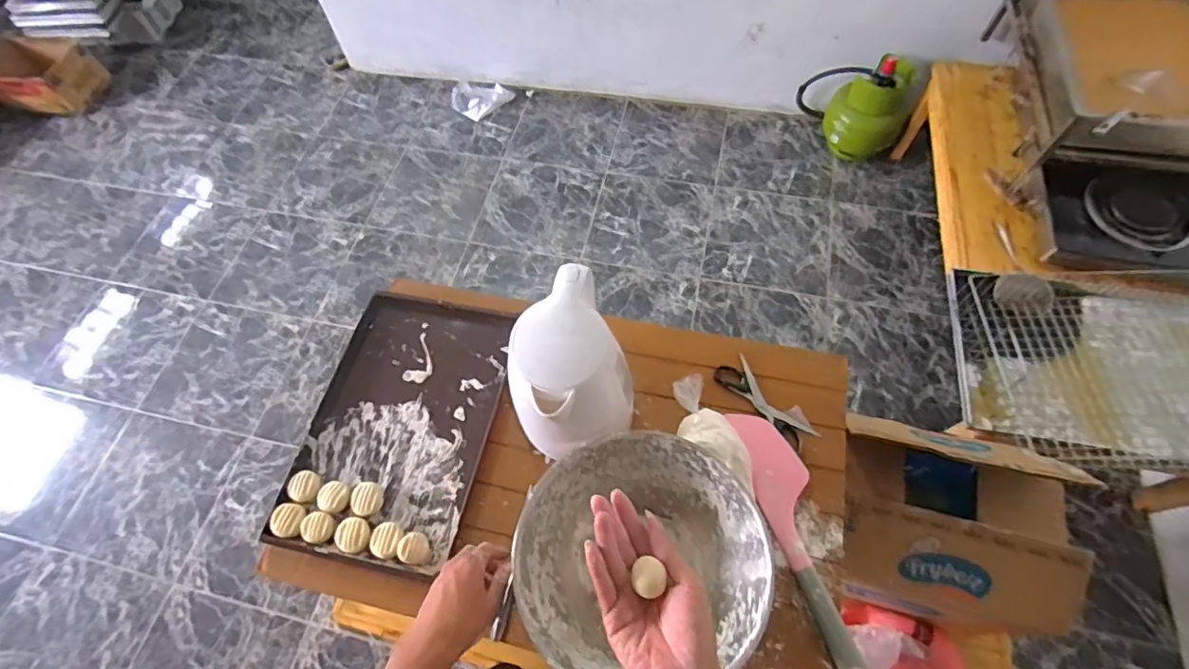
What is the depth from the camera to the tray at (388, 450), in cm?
73.5
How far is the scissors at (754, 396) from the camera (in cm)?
72.4
